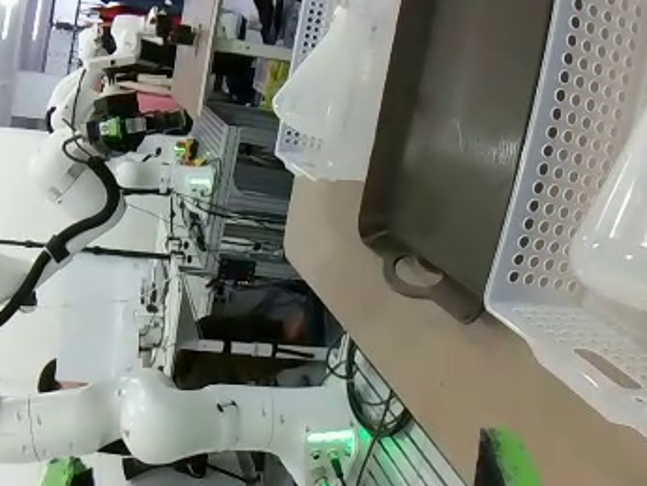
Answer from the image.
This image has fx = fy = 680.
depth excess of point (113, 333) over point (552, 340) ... 231.8 cm
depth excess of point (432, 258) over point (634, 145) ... 33.5 cm
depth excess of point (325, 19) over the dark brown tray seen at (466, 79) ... 31.0 cm
